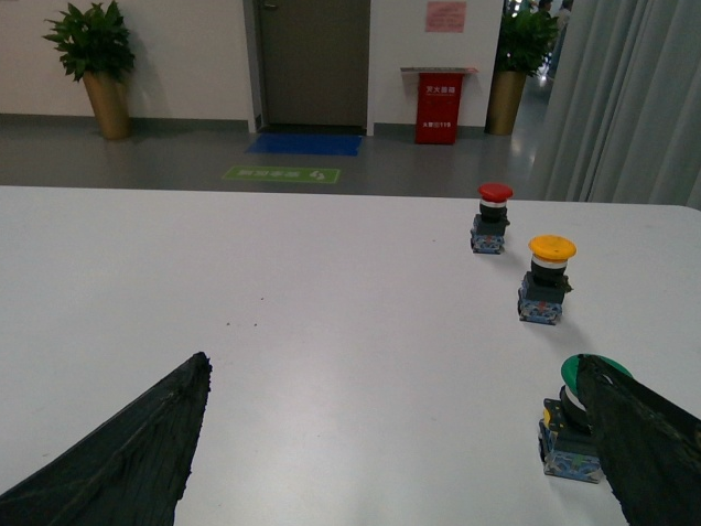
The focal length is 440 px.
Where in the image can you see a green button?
[578,420]

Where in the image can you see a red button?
(492, 217)

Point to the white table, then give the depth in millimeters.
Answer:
(327, 308), 416 millimeters

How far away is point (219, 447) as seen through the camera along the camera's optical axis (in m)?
0.28

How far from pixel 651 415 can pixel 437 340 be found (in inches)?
11.93

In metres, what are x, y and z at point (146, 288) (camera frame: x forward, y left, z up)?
(0.444, 0.208, -0.026)

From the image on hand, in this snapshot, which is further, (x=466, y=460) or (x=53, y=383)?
(x=53, y=383)

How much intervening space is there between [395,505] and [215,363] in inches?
6.98

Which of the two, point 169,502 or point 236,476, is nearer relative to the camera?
point 169,502

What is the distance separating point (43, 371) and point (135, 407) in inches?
13.28

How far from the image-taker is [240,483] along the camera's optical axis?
0.26 metres

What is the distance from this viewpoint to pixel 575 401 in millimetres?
238

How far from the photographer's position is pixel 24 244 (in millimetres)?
524

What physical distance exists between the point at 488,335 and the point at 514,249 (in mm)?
173

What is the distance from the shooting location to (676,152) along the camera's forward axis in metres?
0.98

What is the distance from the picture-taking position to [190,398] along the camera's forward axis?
0.09 m

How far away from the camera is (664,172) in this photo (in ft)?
3.37

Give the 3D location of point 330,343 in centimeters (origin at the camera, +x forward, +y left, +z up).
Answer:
(37.2, 1.7, -6.8)

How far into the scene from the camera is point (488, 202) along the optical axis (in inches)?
18.83

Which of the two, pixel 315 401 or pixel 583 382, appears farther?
pixel 315 401
